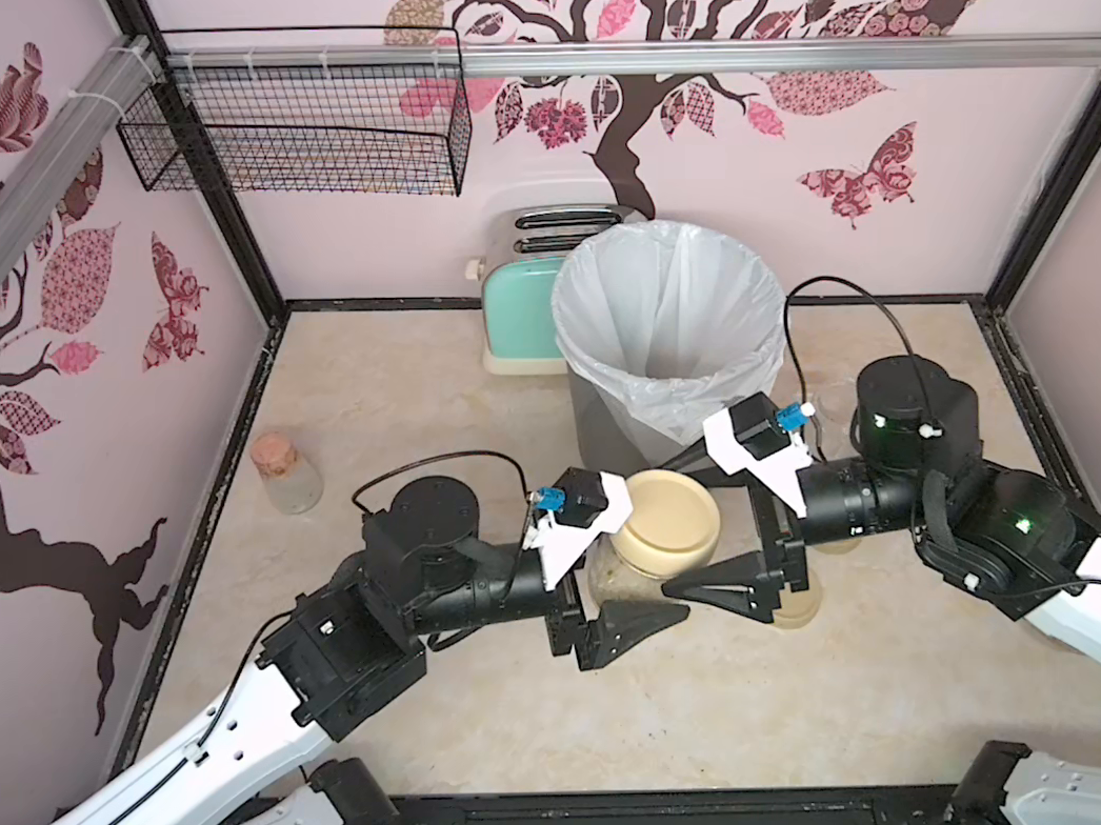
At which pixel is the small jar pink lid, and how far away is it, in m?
(289, 477), 0.938 m
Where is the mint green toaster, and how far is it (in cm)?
(519, 283), 102.5 cm
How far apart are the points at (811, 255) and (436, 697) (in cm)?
79.1
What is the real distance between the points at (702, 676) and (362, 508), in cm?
53.8
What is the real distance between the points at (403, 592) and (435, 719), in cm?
43.1
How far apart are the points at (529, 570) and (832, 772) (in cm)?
47.5
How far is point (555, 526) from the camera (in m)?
0.512
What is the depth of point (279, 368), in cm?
115.9
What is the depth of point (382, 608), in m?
0.521
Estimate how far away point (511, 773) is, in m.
0.801
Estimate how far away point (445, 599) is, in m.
0.532
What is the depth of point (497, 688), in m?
0.860
